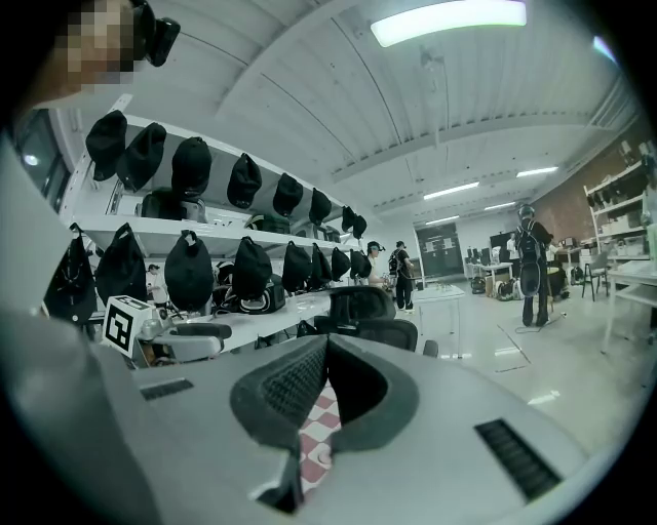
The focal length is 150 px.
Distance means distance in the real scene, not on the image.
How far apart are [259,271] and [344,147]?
2.162 meters

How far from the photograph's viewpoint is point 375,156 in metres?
2.030

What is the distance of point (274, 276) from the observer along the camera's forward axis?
0.985m

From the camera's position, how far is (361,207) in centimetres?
380.7

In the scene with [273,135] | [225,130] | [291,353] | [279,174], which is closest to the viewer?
[291,353]

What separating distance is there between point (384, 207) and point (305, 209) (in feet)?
10.695

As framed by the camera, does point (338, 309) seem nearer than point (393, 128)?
Yes

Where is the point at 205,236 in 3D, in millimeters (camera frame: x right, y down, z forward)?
(-432, -85, 463)

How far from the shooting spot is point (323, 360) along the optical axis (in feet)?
0.293

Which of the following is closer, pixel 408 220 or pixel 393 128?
pixel 393 128

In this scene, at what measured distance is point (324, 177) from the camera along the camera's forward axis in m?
2.490

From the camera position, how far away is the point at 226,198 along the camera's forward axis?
0.967 m

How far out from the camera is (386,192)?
10.833 ft

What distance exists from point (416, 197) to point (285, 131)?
10.877 ft

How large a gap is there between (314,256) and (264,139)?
66.82 inches

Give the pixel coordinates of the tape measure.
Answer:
[323,455]

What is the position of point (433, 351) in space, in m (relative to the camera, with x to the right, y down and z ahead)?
(0.612, 0.526, 0.710)

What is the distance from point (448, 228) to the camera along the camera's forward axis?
3708mm
